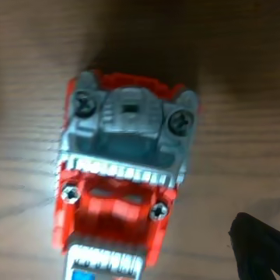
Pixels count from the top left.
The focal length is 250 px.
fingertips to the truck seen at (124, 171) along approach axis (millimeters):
17
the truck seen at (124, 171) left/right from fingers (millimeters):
right by 6
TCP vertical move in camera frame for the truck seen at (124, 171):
up
